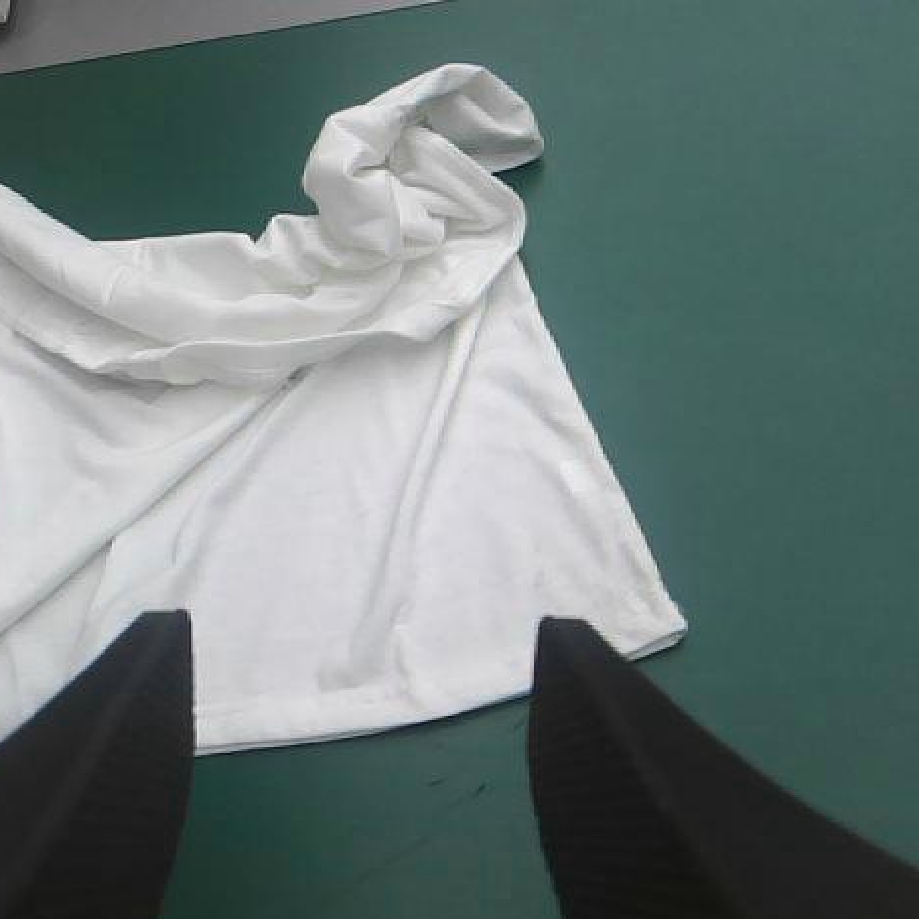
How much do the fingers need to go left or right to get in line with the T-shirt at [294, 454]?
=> The side-to-side move that centers the gripper on the T-shirt at [294, 454] is 3.3cm left.
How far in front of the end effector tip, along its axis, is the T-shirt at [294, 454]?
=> Along the tool axis, the T-shirt at [294, 454] sits beyond the tool tip by 38.1cm.
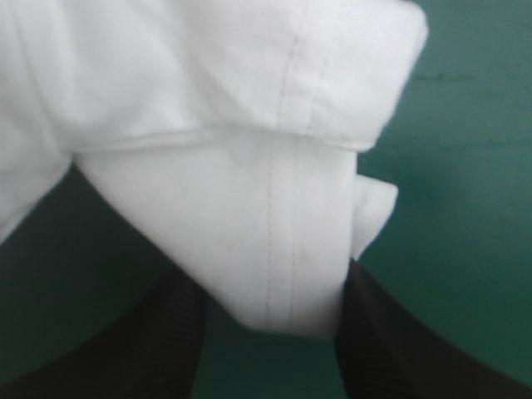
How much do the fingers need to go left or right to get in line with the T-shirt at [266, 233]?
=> The side-to-side move that centers the gripper on the T-shirt at [266, 233] is 0.1cm left.
